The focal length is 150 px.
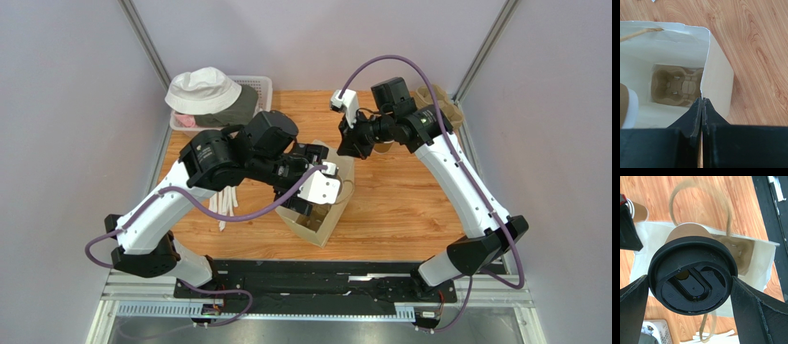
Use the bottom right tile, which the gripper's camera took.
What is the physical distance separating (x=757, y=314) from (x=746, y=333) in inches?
0.96

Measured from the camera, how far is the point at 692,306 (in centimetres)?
14.7

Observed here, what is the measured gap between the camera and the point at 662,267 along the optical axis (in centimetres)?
12.7

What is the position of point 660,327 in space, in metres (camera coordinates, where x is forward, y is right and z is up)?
(0.560, -0.167, -0.259)

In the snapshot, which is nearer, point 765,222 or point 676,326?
point 765,222

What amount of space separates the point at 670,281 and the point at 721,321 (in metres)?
0.460

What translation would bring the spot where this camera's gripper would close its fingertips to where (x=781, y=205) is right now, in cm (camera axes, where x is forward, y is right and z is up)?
(27.3, 22.1, 16.4)

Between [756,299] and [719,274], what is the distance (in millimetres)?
45

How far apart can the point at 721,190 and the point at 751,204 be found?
0.104 meters

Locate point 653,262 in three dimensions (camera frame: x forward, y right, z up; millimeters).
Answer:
(129, -45, -2)

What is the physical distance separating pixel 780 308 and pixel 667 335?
61.8 cm

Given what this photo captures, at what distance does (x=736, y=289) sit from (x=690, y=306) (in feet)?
0.156

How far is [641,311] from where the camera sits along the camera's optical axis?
0.120m

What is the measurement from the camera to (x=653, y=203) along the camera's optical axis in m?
0.577

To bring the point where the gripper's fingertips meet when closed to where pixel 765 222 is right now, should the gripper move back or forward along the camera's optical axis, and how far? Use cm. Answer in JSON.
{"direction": "forward", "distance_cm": 29.8}

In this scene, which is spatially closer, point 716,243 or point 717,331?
point 716,243

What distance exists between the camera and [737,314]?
5.01 inches

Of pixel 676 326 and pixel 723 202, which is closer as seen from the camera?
pixel 723 202

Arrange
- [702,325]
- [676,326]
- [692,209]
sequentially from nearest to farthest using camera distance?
[692,209] → [702,325] → [676,326]

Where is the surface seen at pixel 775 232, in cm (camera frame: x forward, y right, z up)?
(44.0, 19.9, 7.7)

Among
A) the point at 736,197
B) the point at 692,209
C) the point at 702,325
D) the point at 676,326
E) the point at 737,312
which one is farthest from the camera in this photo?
the point at 676,326

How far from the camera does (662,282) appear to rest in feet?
0.405

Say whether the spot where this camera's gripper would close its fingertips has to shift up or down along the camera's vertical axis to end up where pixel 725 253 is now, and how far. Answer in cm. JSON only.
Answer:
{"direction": "up", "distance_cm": 2.5}

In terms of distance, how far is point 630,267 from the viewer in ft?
2.197

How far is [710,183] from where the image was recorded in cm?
48.6

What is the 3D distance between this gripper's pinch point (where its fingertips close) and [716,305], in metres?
0.036

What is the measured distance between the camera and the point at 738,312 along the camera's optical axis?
4.90 inches
